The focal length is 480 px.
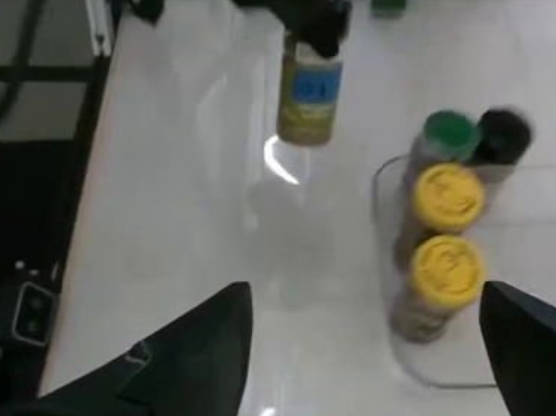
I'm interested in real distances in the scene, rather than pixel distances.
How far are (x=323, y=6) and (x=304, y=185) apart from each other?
20.5 centimetres

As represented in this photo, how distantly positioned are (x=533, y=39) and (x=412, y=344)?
40.3cm

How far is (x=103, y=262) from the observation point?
1.480 ft

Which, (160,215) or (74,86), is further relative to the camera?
(74,86)

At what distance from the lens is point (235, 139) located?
50.9 centimetres

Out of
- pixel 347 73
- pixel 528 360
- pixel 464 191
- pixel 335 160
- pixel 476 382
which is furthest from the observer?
pixel 347 73

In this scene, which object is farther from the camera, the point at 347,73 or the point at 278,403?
the point at 347,73

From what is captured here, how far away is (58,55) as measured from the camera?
1777 mm

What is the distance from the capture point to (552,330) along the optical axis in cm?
7.7

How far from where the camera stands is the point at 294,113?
0.36m

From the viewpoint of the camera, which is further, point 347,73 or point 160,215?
point 347,73

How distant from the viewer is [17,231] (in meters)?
1.41

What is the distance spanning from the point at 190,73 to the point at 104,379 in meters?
0.53

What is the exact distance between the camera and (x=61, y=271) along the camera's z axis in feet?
1.48

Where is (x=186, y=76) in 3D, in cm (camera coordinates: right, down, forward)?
(-9.9, -14.5, 55.6)

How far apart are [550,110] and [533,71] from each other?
0.06 meters

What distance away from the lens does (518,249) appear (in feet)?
1.40

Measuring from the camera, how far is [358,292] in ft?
1.37

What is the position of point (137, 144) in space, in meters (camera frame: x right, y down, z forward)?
(-0.141, -0.064, 0.513)

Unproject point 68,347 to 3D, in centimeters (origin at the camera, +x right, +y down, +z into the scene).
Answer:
(-17.1, 11.5, 41.5)

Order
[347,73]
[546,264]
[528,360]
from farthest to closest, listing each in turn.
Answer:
[347,73], [546,264], [528,360]

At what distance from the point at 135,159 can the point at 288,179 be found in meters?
0.15

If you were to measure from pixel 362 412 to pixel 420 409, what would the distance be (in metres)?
0.05
